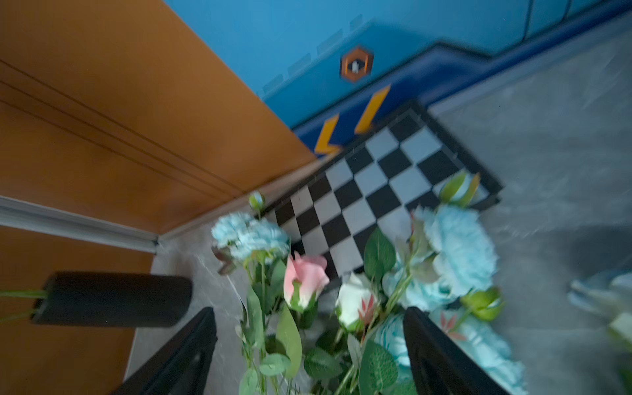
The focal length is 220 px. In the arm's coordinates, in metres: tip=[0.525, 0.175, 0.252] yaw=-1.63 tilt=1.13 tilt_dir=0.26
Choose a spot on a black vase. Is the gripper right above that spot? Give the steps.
Black vase: pixel (91, 299)
Going straight down, the gripper lands at: (416, 335)
Error right in the picture ≈ -0.437 m
Error up in the picture ≈ 0.045 m
Picture right, in the arm's axes = (cos(yaw), sin(yaw)) = (cos(-1.63), sin(-1.63)) = (-0.059, -0.998)
Picture up, in the arm's axes = (-sin(yaw), cos(yaw)) = (0.998, -0.059)
Move = error right * picture right + error up * picture up = -0.437 * (-0.059, -0.998) + 0.045 * (0.998, -0.059) = (0.071, 0.433) m
New position = tip + move = (0.525, 0.175) + (0.071, 0.433) = (0.596, 0.608) m
Length of the move = sqrt(0.071^2 + 0.433^2) = 0.439 m
Lined up (within 0.02 m)? 0.439 >= 0.02, so no
